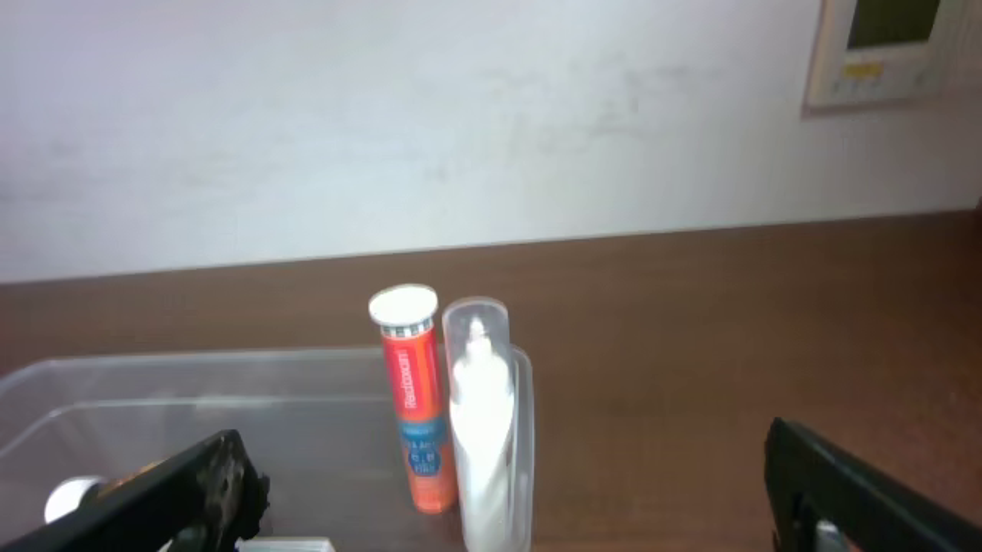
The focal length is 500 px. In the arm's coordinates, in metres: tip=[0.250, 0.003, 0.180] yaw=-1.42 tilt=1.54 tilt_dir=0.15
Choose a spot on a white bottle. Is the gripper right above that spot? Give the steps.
White bottle: pixel (482, 397)
Going straight down, the gripper lands: below the picture
Gap right in the picture ≈ -0.009 m
Gap up in the picture ≈ 0.109 m
Picture right, in the arm's axes = (cos(yaw), sin(yaw)) = (cos(-1.42), sin(-1.42)) = (0.150, -0.989)
Picture up, in the arm's axes = (-sin(yaw), cos(yaw)) = (0.989, 0.150)
Move = gap right × picture right + gap up × picture up = -0.009 × (0.150, -0.989) + 0.109 × (0.989, 0.150) = (0.106, 0.025) m
Target = tip + move = (0.250, 0.003) + (0.106, 0.025) = (0.356, 0.028) m
Length of the move = √(0.106² + 0.025²) = 0.109 m
Lined up (within 0.02 m)? 0.109 ≥ 0.02, so no
